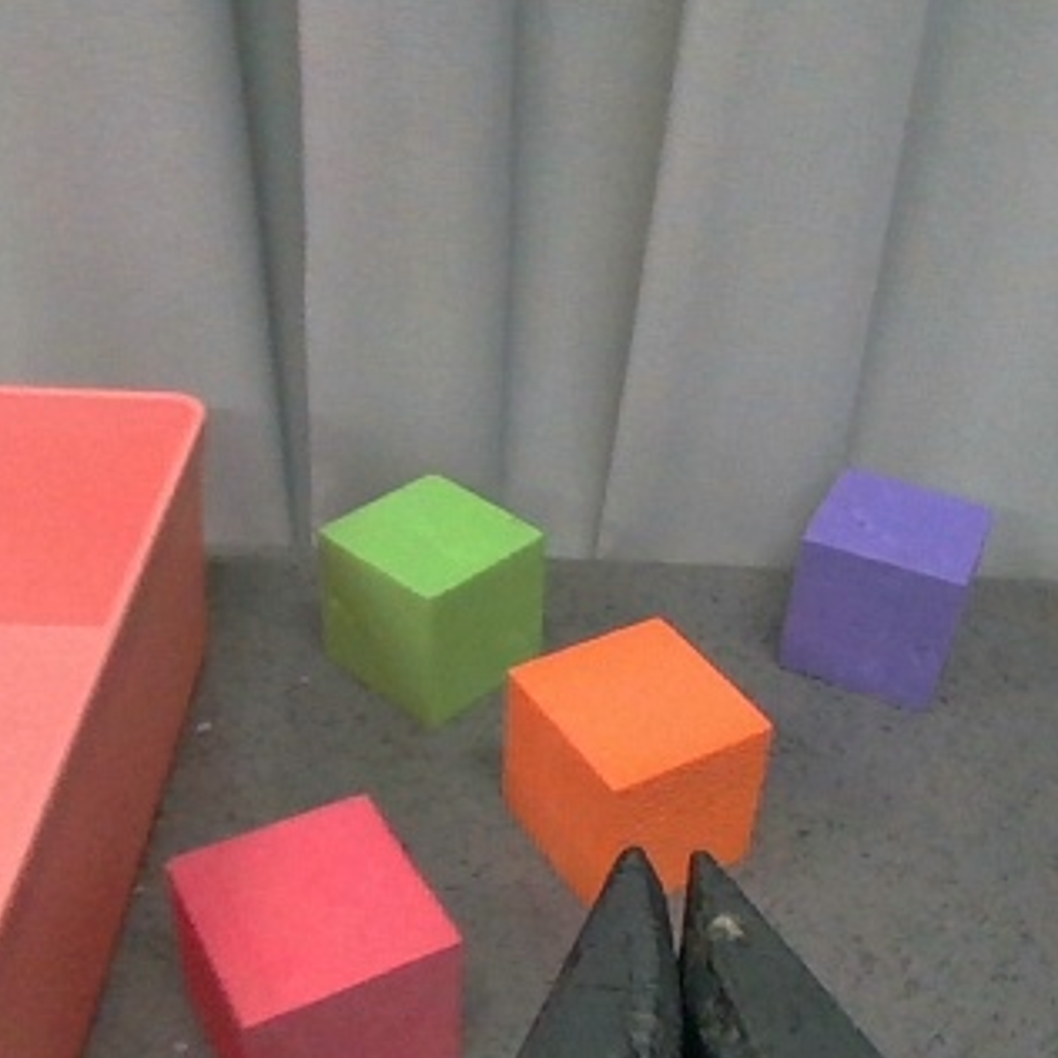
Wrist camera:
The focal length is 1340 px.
1. Would a 3.1 inches slot accommodate the nicked blue block located at (895, 547) widthwise? (yes/no)
Yes.
2. I want to know how far the nicked blue block located at (895, 547) is from the camera. No need to be exact.
About 19 inches.
